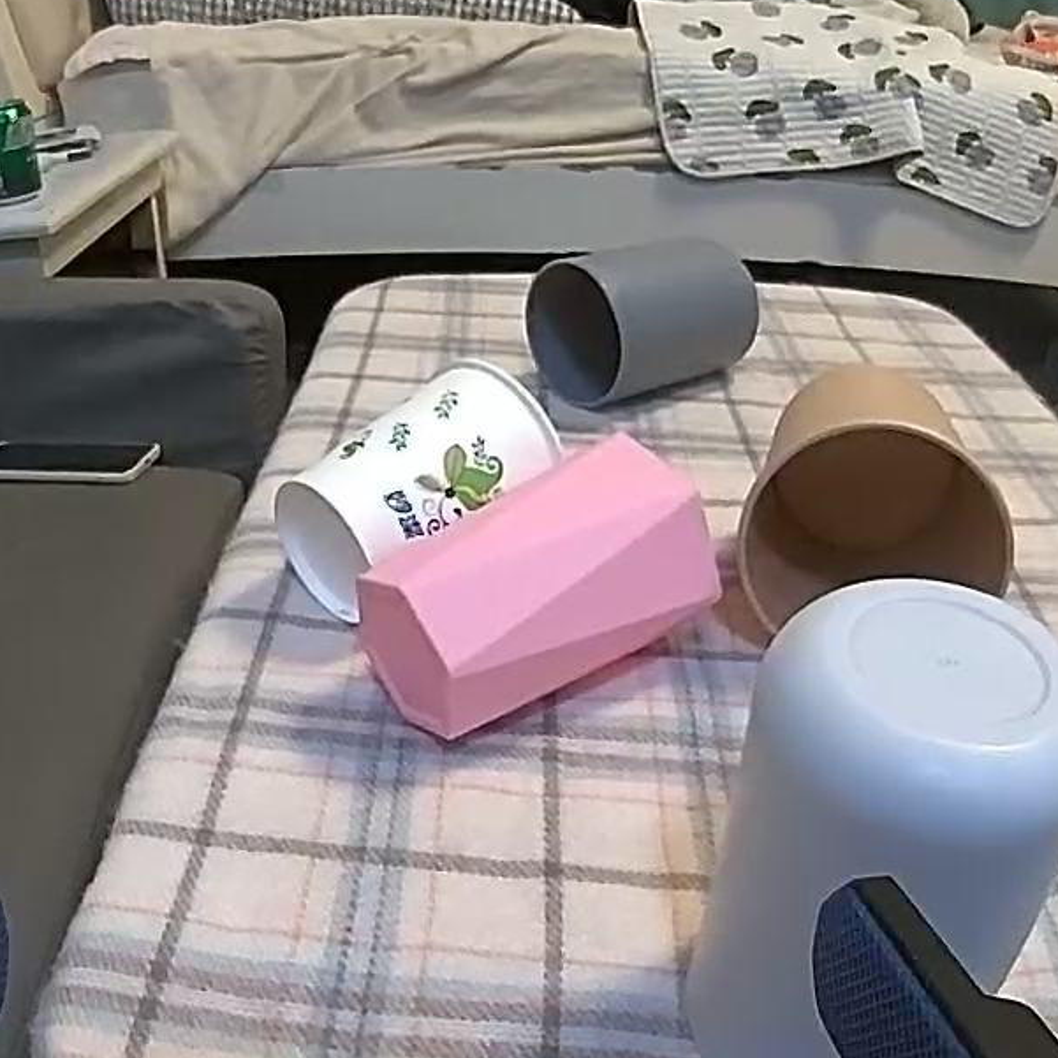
What's the actual width across the grey cup seen at 618,323, in millimeters? Reply in plain English.
Answer: The width across the grey cup seen at 618,323 works out to 67 mm.
Looking at this photo, what's the depth of the pink faceted cup seen at 588,562, in millimeters? Reply in plain English.
Answer: Measured from the camera, the pink faceted cup seen at 588,562 is 299 mm away.
